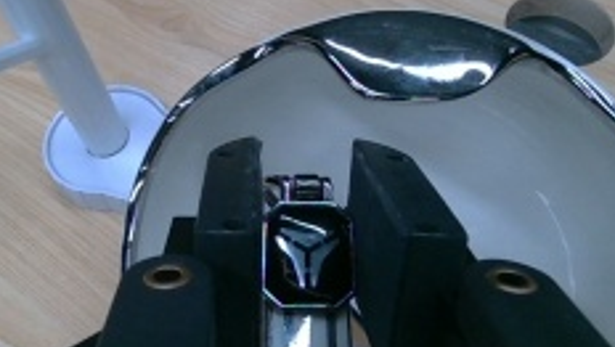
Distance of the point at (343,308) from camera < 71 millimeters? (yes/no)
No
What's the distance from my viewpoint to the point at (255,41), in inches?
It's roughly 11.7 inches from the lens.
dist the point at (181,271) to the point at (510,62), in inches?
approx 3.7 inches
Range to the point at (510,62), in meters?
Somewhere near 0.133 meters.
